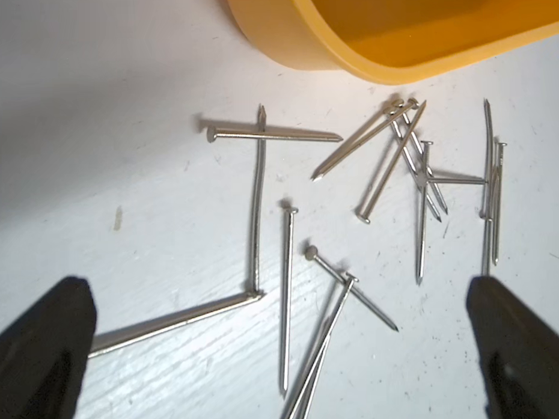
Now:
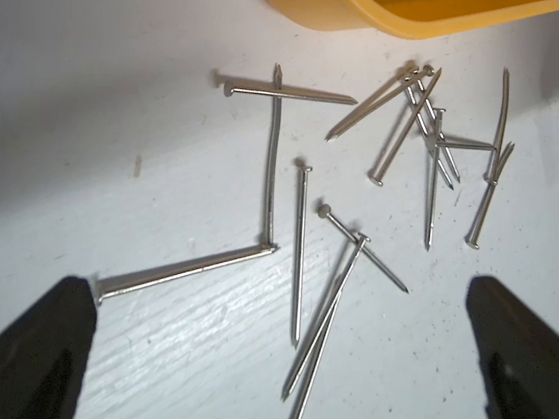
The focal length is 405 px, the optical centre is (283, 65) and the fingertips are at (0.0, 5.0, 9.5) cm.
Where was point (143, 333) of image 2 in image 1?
[124, 394]
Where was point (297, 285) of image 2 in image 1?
[284, 331]
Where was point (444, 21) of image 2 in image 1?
[423, 66]
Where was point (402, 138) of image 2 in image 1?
[388, 173]
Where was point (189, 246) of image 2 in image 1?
[172, 298]
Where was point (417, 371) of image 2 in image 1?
[409, 412]
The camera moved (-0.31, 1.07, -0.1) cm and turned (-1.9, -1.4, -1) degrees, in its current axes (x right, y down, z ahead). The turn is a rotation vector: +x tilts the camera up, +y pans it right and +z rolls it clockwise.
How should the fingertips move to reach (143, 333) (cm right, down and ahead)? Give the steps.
Same point in image 1: (124, 394)
Lens distortion: small, but non-square pixels can throw off triangulation
Depth by eye ≈ 14.9 cm
Right of the camera ≈ -5.2 cm
Down from the camera ≈ 9.3 cm
Offset = (right, down, depth) - fingertips = (-5.2, 9.3, 14.9) - (0.0, 5.0, 9.5) = (-5.2, 4.3, 5.4) cm
If I closed now, would that point be between the fingertips? no
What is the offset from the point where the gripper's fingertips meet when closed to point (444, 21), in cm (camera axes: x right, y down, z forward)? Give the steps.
Same point in image 1: (423, 66)
Lens distortion: small, but non-square pixels can throw off triangulation
Depth by eye ≈ 14.5 cm
Right of the camera = (x - centre x) × depth / focal length = (444 - 283) × 14.5 / 405 = 5.8 cm
Down from the camera = (y - centre y) × depth / focal length = (21 - 65) × 14.5 / 405 = -1.6 cm
Offset = (right, down, depth) - fingertips = (5.8, -1.6, 14.5) - (0.0, 5.0, 9.5) = (5.8, -6.6, 5.0) cm
If I closed now, would that point be between the fingertips? no
